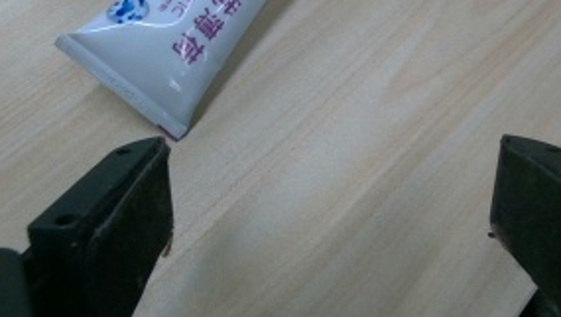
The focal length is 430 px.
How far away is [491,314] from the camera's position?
0.362 ft

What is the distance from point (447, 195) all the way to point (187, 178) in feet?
0.249

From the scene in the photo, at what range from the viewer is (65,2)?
157 mm

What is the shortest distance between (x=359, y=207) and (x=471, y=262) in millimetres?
33

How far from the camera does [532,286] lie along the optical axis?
11.3 centimetres

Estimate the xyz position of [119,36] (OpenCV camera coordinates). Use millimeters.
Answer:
(-49, -37, 129)

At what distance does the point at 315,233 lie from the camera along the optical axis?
0.120m

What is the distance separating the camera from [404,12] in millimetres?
149

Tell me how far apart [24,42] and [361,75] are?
118 mm

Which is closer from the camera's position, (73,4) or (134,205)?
(134,205)

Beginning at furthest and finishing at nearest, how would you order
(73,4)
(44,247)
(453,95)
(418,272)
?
(73,4) → (453,95) → (418,272) → (44,247)

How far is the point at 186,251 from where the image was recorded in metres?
0.120

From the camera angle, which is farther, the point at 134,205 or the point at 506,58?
the point at 506,58

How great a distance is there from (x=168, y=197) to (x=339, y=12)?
0.094 meters

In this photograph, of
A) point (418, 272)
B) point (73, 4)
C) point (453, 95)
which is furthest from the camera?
point (73, 4)

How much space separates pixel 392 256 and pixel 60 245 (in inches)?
3.28

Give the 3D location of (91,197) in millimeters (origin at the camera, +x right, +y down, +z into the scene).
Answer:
(-30, 6, 71)

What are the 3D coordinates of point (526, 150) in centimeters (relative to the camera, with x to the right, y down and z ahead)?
(4.8, -0.2, 8.1)

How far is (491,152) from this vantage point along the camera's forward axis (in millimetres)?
127

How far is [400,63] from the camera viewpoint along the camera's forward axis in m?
0.140

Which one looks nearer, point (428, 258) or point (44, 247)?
point (44, 247)

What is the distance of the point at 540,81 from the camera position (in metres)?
0.136
